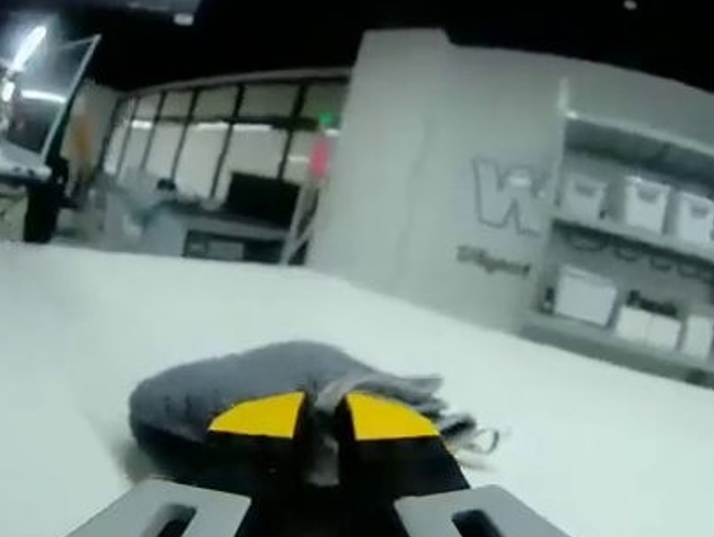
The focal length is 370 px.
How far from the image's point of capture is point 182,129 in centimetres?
461.1

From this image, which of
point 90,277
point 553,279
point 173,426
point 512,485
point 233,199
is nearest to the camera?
point 173,426

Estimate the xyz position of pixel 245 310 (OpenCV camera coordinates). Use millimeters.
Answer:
(-169, 67, 552)

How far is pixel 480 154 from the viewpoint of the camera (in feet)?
8.520

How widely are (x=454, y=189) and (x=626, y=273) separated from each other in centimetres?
144.8

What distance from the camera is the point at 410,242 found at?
2.813m

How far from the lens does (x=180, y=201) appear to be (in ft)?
7.412

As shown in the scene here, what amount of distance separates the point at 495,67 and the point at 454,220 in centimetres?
129.2

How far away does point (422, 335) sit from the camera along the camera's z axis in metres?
0.688

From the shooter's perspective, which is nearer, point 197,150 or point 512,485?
point 512,485

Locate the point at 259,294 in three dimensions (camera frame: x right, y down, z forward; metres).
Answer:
(-0.176, 0.050, 0.664)

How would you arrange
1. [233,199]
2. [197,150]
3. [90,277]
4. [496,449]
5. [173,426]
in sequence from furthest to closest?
1. [197,150]
2. [233,199]
3. [90,277]
4. [496,449]
5. [173,426]

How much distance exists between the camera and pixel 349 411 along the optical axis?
4.06 inches

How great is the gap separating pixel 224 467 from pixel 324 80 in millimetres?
4220

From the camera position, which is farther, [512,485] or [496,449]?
[496,449]

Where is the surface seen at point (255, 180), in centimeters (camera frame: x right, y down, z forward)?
(-103.6, -90.0, 367.1)

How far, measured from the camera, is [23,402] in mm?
166

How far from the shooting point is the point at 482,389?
0.464 m

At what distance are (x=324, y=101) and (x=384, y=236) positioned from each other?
6.094 ft

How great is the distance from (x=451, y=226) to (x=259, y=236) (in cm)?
141.4

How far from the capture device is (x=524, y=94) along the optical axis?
243.8 cm

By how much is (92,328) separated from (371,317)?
510 millimetres

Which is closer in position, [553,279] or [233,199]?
[553,279]
